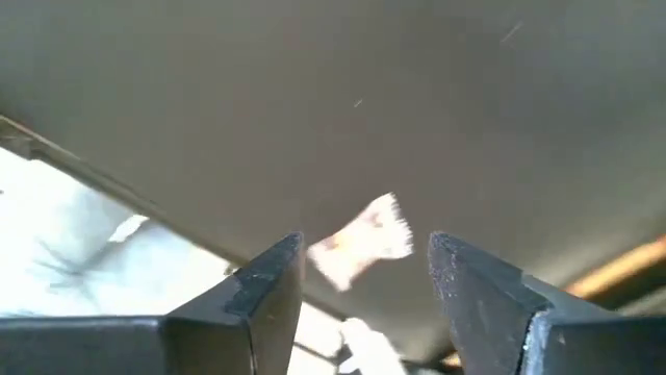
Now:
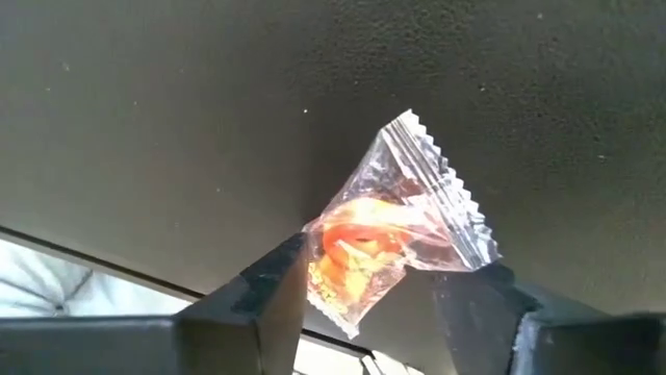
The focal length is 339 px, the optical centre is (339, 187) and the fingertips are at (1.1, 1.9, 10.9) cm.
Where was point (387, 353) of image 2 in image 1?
[365, 319]
